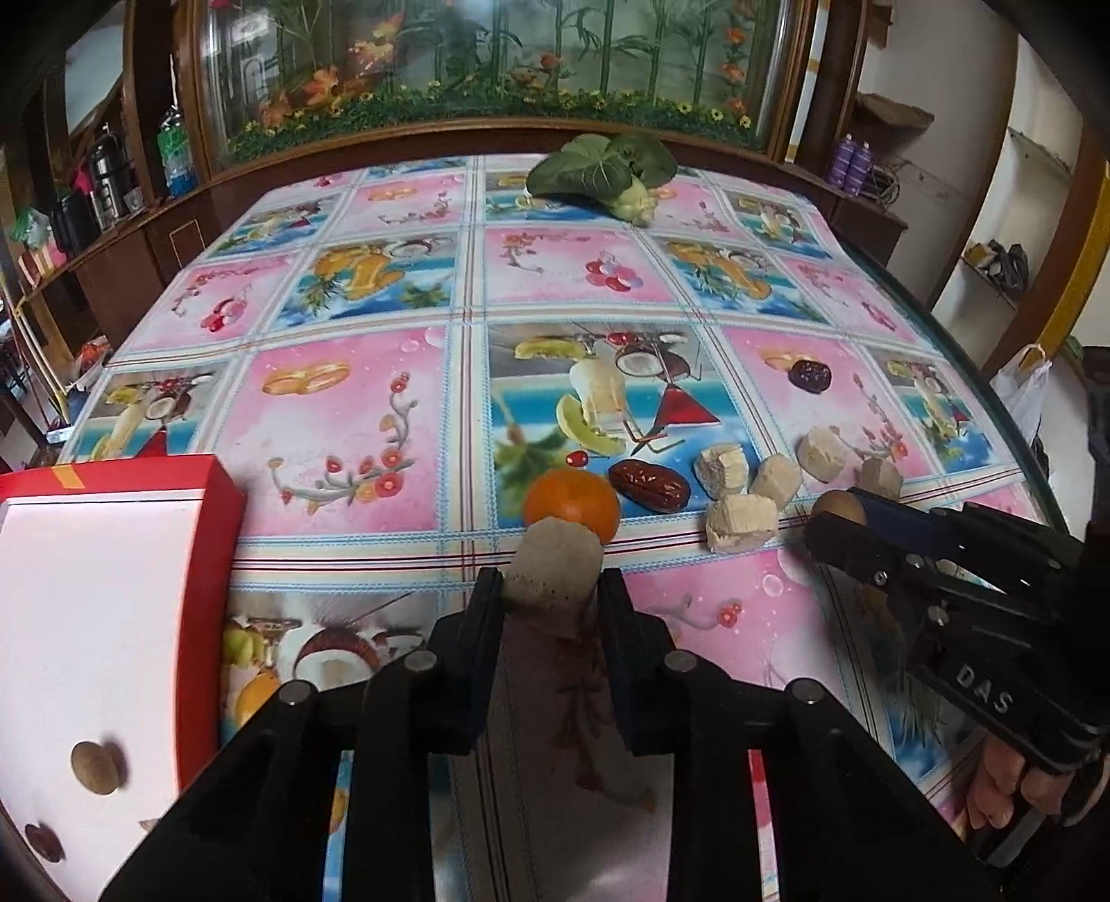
Q1. To push the dark date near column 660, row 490 toward the purple bottle near column 838, row 171, should I put my hand on the right or left side of the dark date, as seen from the camera? Return JSON.
A1. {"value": "left"}

Q2. Suppose a light puff of air blows the dark date slightly toward the camera's left. Do the dark date and the brown round fruit near column 838, row 502 end up closer together or further apart? Return JSON.
A2. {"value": "further apart"}

Q3. If a depth map placed the brown round fruit near column 838, row 502 at the distance where the purple bottle near column 838, row 171 really is, would the mapped distance for the brown round fruit near column 838, row 502 be too high or too low? Return JSON.
A3. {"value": "too high"}

Q4. A robot reported the purple bottle near column 838, row 171 as the more distant object compared with the dark date. Was that report accurate? Return JSON.
A4. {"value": "yes"}

